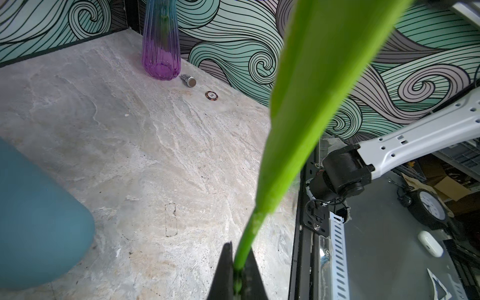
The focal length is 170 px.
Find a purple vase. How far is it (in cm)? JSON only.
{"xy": [160, 51], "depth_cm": 45.3}
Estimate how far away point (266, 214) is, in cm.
7.1
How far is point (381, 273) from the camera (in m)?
0.395
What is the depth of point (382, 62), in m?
0.490
